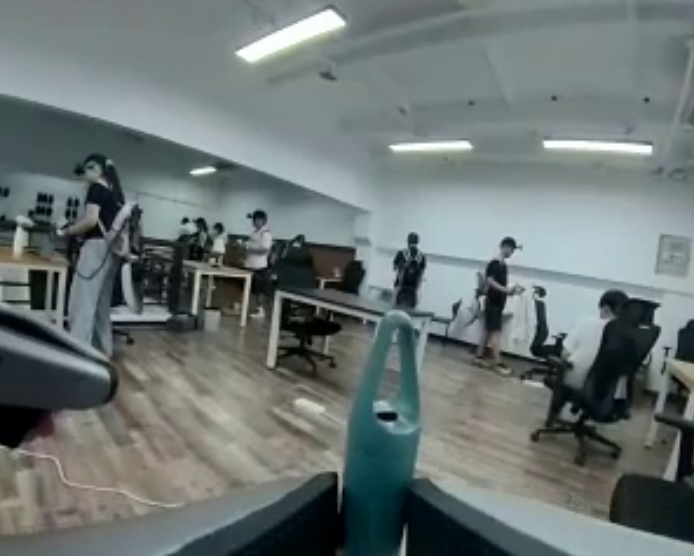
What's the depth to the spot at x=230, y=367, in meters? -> Roughly 3.051m.
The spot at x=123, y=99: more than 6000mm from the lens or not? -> No.
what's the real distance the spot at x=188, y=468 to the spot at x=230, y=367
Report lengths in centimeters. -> Roughly 159.9cm.
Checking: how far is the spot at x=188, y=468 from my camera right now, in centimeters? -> Roughly 148.1cm.
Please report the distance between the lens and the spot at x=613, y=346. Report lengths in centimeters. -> Roughly 185.6cm.
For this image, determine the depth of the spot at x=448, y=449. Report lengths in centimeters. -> Roughly 204.2cm.
